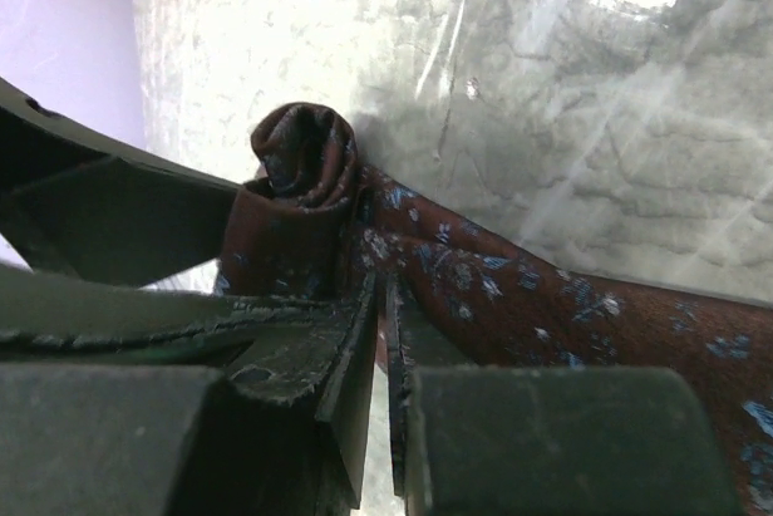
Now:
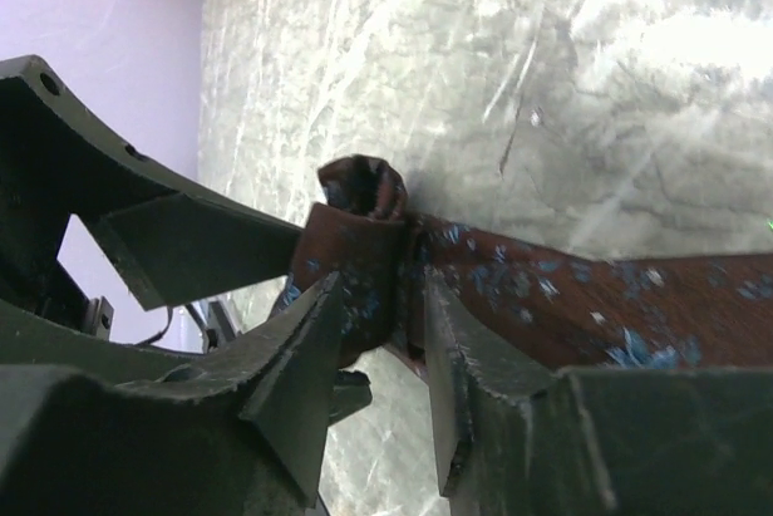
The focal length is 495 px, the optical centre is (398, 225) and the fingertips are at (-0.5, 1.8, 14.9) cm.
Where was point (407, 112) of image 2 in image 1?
[338, 91]
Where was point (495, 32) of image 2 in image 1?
out of view
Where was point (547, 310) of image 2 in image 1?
[488, 312]
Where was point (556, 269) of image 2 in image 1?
[501, 267]
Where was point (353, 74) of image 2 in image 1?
[280, 53]
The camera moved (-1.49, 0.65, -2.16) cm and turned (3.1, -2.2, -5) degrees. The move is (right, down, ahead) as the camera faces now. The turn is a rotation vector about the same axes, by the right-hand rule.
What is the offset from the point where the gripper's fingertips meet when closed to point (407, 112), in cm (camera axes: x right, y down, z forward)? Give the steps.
Same point in image 1: (338, 91)
Lens distortion: small
Without the rotation = (338, 91) rotated by (-3.1, 2.2, 5) degrees = (368, 116)
Parallax in x = 368 - 407 = -39 px
Pixels from centre = 368 - 398 = -30 px
Depth = (focal length × move right - pixels from centre × move ahead) / parallax = (495 × (-1.49) - (-30) × (-2.16)) / (-39) = (-737.55 - 64.8) / (-39) = -802.35 / (-39) = 20.6 cm
Right of the camera = (x - centre x) × depth / focal length = (407 - 398) × 20.6 / 495 = 0.4 cm
Down from the camera = (y - centre y) × depth / focal length = (112 - 225) × 20.6 / 495 = -4.7 cm
From the fingertips = (right, down, depth) - fingertips = (0.4, -4.7, 20.6) - (-0.5, 1.8, 14.9) = (0.9, -6.5, 5.7) cm
Is that point where the fingertips would close? no
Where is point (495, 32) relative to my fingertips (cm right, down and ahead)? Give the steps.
Same point in image 1: out of view, so can't triangulate
Depth by eye ≈ 15.9 cm
Right of the camera = (x - centre x) × depth / focal length = (495 - 398) × 15.9 / 495 = 3.1 cm
Down from the camera = (y - centre y) × depth / focal length = (32 - 225) × 15.9 / 495 = -6.2 cm
From the fingertips = (right, down, depth) - fingertips = (3.1, -6.2, 15.9) - (-0.5, 1.8, 14.9) = (3.6, -8.0, 1.0) cm
Is that point where the fingertips would close? no
